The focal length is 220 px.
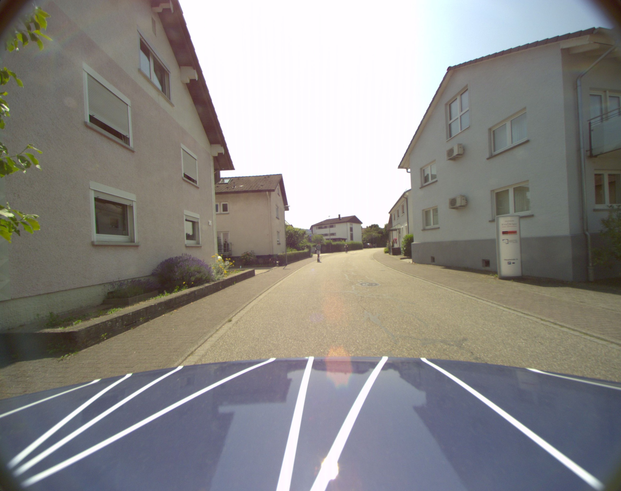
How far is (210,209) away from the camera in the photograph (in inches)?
436

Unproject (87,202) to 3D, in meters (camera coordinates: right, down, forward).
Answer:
(-4.95, -1.00, 4.80)

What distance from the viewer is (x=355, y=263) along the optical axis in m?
20.0

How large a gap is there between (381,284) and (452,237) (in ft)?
18.5

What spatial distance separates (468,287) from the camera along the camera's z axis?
8.02m

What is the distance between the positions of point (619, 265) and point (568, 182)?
10.1 ft

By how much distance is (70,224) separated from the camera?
14.6ft

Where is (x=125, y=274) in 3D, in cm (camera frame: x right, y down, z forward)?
(-489, 69, 573)

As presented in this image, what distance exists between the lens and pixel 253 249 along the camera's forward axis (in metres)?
20.2

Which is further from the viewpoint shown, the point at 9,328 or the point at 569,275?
the point at 569,275

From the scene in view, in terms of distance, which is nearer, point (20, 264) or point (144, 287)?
point (20, 264)

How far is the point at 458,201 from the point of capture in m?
10.8

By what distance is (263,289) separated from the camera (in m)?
8.43

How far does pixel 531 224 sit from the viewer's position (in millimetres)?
8041

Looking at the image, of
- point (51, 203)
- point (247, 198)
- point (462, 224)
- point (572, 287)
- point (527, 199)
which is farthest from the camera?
point (247, 198)

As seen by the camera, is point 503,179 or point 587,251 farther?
point 503,179

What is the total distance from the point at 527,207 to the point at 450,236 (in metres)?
3.61

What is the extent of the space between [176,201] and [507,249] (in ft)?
40.2

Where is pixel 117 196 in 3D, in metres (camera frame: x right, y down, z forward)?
(-4.98, -1.32, 5.59)

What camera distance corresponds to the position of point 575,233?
6.99 metres

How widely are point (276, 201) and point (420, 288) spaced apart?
693 inches

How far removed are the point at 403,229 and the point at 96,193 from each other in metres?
23.8

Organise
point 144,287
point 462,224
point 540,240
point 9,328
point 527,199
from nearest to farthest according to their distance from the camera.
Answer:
1. point 9,328
2. point 144,287
3. point 540,240
4. point 527,199
5. point 462,224
